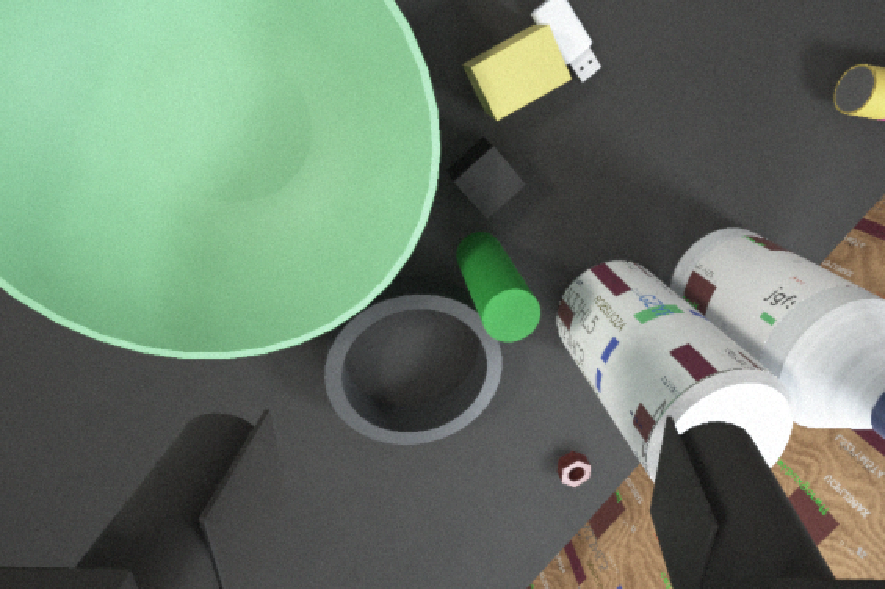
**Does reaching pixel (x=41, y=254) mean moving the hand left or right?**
left

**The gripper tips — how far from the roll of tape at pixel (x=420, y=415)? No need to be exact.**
24 centimetres

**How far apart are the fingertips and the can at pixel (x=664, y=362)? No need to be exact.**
15 centimetres

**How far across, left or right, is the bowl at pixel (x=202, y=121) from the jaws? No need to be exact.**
left: 12 centimetres

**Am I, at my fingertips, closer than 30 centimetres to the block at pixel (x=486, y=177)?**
yes

